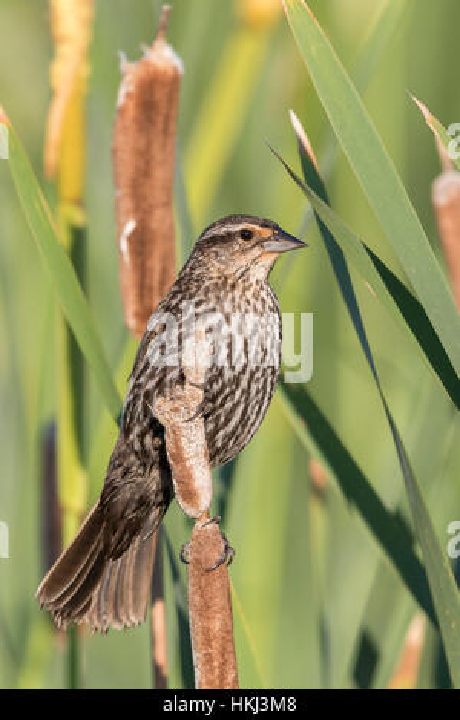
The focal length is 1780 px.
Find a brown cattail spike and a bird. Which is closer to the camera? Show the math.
Brown cattail spike: at (147, 178), depth: about 69.3 cm
Bird: at (141, 445), depth: about 76.5 cm
Comparison: 69.3 < 76.5
Closer to the camera: brown cattail spike
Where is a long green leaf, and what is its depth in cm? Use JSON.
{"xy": [356, 489], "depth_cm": 70.0}
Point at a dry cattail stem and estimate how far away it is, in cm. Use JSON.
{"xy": [204, 533], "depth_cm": 62.2}
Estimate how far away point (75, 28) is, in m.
0.767
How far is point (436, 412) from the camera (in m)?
0.754
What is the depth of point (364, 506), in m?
0.704
